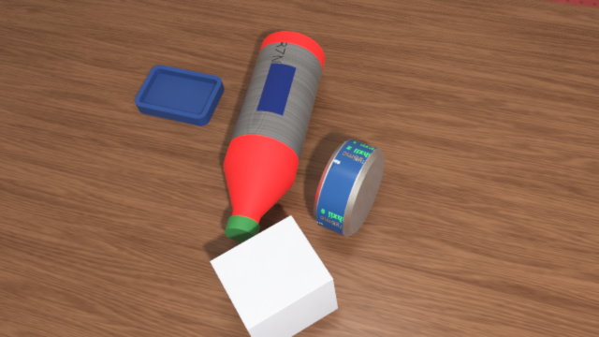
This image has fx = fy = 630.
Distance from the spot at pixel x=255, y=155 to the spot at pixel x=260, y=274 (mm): 117
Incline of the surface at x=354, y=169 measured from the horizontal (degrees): 5
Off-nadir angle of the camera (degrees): 32
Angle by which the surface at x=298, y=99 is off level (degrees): 47
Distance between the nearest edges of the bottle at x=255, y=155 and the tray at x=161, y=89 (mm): 44
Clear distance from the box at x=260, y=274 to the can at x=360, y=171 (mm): 21
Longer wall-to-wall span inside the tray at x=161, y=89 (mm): 77
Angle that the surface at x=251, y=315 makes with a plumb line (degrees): 90
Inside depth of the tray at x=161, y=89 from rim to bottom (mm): 9
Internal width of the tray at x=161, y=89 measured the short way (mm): 49
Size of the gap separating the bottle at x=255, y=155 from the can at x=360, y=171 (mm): 37
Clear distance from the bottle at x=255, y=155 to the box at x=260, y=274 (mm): 16
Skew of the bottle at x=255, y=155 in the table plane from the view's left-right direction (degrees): 78
